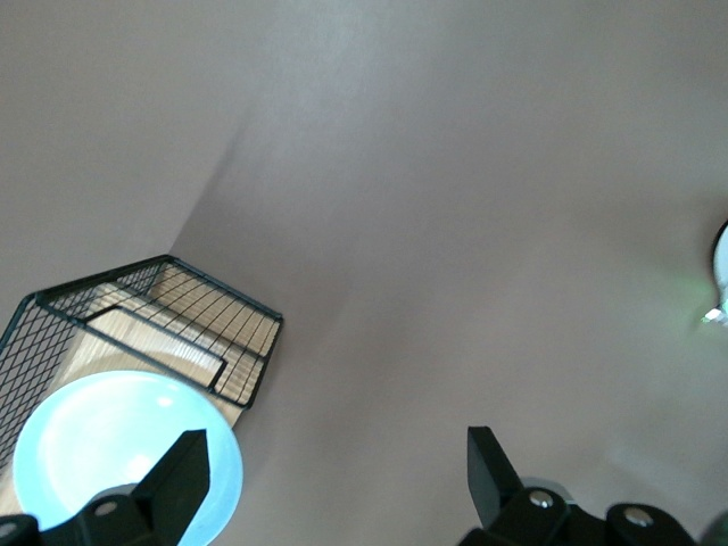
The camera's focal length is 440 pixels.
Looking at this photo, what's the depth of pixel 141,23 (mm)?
473 mm
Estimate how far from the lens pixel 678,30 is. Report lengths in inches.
20.6 in
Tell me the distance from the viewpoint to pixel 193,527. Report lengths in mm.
386 mm
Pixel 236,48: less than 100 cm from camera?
yep
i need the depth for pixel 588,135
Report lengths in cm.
53.7 cm
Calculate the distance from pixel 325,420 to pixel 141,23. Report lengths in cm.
51.1 cm
